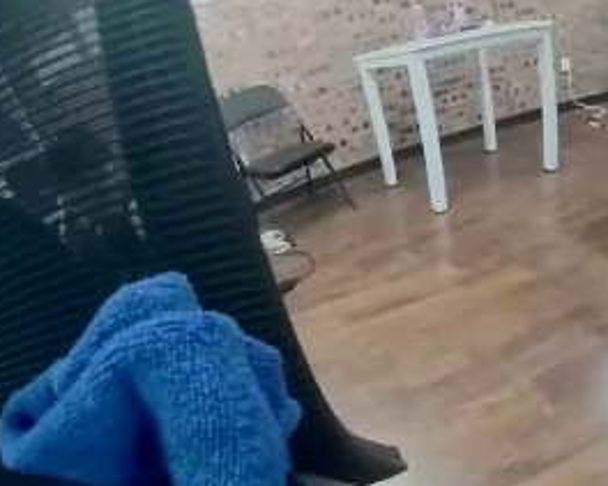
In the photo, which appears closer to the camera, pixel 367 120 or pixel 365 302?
pixel 365 302

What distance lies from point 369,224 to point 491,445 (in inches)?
46.30

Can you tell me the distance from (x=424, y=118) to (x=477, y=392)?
109.4cm

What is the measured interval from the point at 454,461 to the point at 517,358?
35.1cm

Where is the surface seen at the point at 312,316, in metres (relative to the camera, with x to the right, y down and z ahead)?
(0.033, 0.265, 1.248)

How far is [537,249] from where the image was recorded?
1.216 meters

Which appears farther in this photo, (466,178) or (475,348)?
(466,178)

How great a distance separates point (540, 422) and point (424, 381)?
1.012 ft

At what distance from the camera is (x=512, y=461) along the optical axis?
631mm

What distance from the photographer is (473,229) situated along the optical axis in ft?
4.743

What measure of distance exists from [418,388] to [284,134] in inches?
63.33

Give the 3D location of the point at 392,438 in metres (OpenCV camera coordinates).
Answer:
(0.231, 0.468, 0.766)

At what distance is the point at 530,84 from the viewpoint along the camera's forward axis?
2.346 meters

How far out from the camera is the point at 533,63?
2285 mm

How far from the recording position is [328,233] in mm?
1767

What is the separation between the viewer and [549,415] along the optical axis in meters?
0.694

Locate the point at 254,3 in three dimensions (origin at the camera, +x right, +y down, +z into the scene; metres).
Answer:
(-0.236, -1.375, 1.833)

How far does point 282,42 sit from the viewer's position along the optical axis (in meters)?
1.955

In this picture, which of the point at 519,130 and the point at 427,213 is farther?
the point at 519,130

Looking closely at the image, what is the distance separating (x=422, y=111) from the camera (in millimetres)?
1435

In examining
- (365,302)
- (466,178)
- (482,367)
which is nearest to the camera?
(482,367)

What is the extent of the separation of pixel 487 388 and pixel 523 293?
15.76 inches

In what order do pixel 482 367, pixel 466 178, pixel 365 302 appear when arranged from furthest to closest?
pixel 466 178, pixel 365 302, pixel 482 367
